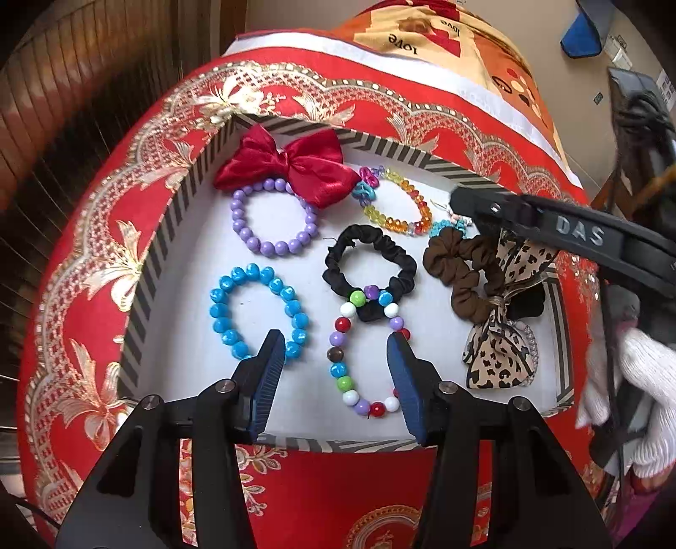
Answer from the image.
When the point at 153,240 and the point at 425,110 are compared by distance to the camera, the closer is the point at 153,240.
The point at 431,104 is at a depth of 269 millimetres.
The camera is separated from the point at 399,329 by 158 millimetres.
